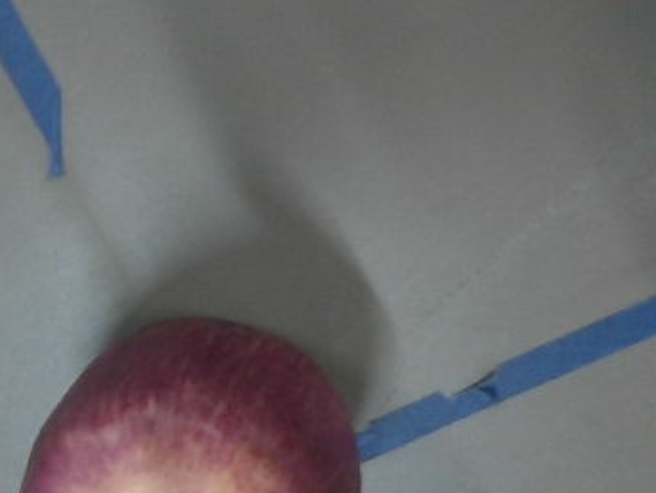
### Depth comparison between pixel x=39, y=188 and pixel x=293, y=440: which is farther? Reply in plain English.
Pixel x=39, y=188 is more distant.

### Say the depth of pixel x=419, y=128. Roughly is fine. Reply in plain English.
Roughly 21 cm from the viewpoint.

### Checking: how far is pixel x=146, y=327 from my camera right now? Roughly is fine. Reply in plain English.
It's 22 cm away.

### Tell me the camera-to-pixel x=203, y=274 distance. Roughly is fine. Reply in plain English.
Looks like 22 cm.

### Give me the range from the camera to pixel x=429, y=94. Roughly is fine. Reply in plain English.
Around 21 cm.

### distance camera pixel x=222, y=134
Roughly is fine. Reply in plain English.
21 cm from the camera.

